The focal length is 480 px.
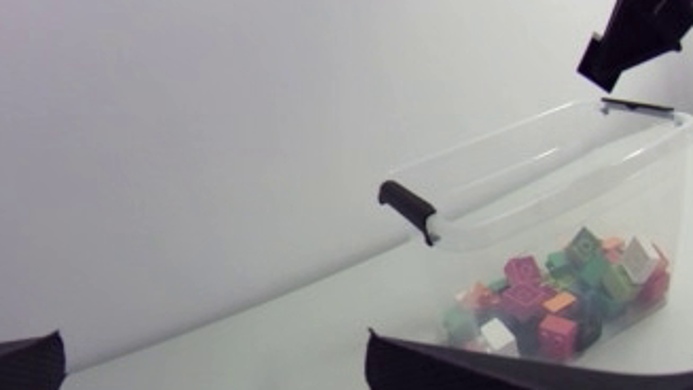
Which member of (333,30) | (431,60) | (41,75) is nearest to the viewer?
(41,75)

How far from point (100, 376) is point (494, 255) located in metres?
0.56

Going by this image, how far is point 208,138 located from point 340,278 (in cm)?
27.2

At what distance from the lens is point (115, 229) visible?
603mm

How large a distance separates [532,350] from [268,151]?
17.23 inches

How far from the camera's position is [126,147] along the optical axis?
0.59 meters

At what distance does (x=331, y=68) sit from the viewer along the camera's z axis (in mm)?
669

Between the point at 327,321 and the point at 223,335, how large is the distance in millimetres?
148

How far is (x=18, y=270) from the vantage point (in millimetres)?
560

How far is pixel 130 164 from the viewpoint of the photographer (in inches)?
23.38

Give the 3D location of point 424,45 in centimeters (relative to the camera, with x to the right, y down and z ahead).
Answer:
(12.9, -22.6, 71.2)

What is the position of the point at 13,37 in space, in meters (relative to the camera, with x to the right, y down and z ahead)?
(-0.423, -0.223, 0.500)

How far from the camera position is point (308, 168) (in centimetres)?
68.3

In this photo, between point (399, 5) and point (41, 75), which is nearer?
point (41, 75)

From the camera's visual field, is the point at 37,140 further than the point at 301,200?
No

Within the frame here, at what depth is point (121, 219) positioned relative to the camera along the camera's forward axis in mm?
604

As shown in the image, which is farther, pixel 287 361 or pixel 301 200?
pixel 301 200

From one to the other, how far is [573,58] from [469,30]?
25.1 cm

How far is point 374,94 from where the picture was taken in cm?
69.8

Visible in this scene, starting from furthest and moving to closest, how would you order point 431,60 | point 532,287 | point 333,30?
point 431,60 → point 333,30 → point 532,287

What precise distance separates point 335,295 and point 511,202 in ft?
0.91

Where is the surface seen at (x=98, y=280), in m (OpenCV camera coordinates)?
(-0.347, 0.122, 0.606)

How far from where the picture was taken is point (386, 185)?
0.42 m
